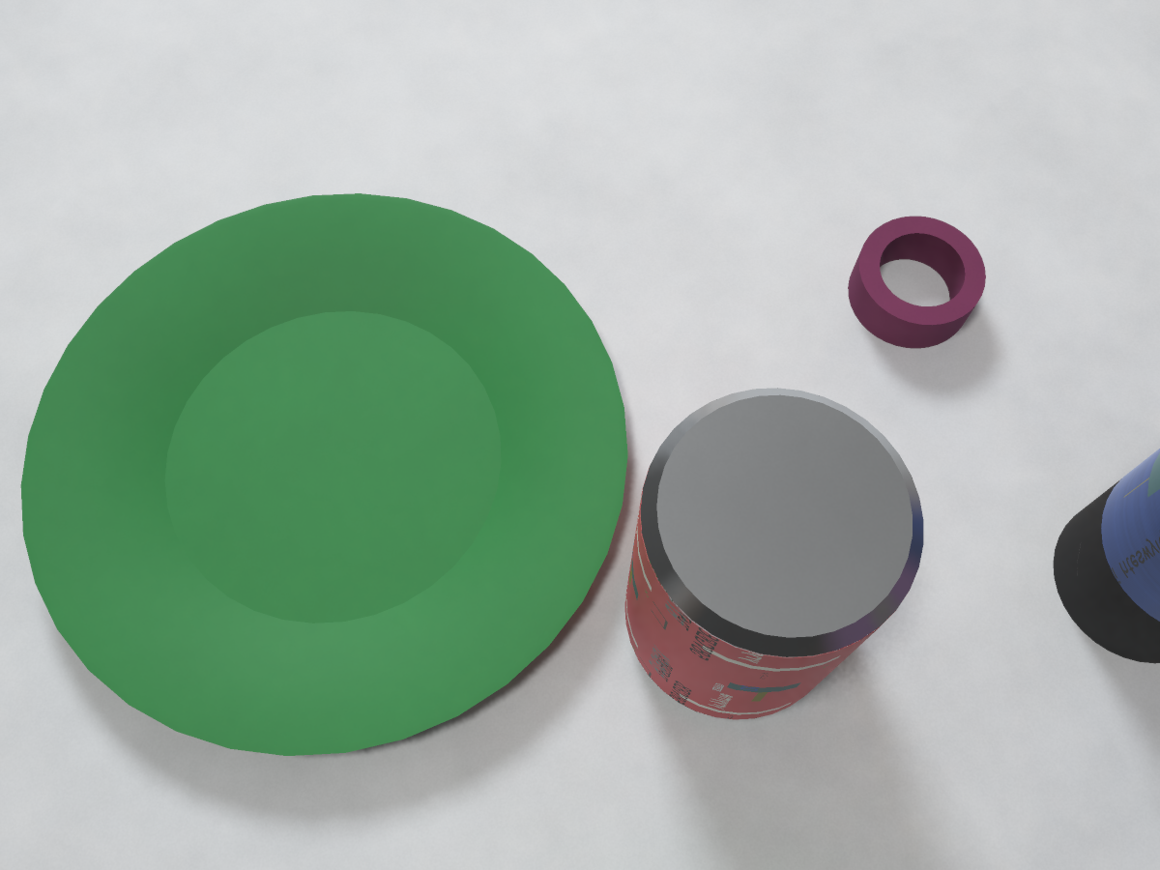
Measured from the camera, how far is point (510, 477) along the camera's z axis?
40.6 cm

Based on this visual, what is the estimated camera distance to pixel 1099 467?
414mm

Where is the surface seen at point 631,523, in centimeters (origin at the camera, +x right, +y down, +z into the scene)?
(1.9, 3.2, 40.5)

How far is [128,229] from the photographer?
1.483ft

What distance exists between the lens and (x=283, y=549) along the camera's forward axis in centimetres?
39.7

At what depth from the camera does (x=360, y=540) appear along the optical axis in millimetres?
398

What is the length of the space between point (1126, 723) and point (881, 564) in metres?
0.156

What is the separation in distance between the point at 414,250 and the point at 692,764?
0.215m

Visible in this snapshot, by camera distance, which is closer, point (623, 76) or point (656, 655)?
point (656, 655)

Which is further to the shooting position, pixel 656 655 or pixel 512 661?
pixel 512 661

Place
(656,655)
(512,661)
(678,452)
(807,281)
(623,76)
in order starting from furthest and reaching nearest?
(623,76), (807,281), (512,661), (656,655), (678,452)

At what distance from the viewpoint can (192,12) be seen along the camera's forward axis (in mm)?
496

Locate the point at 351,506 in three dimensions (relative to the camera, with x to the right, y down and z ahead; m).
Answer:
(-0.082, 0.025, 0.403)

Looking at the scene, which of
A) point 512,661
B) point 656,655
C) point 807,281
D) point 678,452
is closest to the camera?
point 678,452

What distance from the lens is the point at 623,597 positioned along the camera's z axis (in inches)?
15.52

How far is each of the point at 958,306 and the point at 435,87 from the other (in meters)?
0.234

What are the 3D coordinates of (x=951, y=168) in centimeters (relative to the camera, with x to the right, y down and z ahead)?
(15.3, -11.0, 46.5)

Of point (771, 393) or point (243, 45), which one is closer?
point (771, 393)

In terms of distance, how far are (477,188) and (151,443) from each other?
0.162 meters

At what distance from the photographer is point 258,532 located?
1.309ft

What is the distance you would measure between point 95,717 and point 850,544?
10.14 inches

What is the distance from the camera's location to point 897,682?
383mm

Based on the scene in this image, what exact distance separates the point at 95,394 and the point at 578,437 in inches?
6.95
